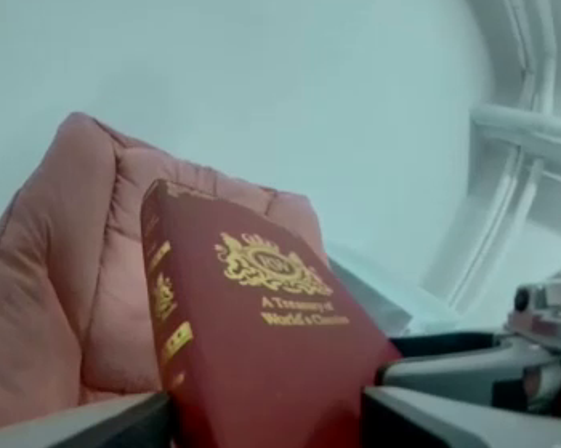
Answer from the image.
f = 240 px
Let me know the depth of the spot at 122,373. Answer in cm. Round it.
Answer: 33 cm
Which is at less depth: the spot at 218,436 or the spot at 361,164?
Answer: The spot at 218,436
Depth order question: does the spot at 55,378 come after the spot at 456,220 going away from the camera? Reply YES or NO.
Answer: NO
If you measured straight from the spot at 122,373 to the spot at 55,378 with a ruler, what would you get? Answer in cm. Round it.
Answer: 13 cm
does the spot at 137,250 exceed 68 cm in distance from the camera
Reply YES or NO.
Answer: NO
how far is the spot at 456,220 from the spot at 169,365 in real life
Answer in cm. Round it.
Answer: 262 cm
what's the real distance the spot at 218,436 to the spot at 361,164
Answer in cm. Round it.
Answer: 125 cm
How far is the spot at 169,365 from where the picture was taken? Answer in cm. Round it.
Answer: 9 cm
